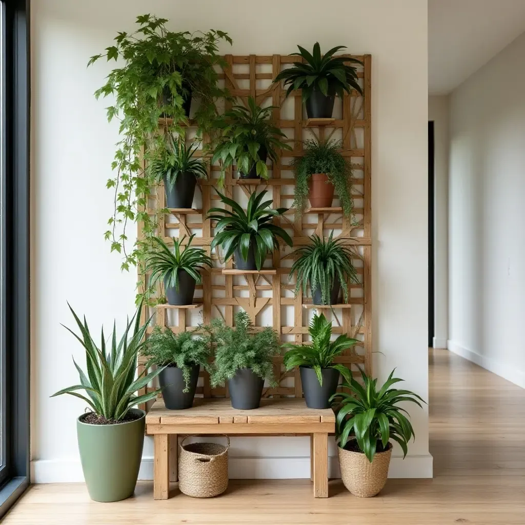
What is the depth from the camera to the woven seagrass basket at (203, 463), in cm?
277.3
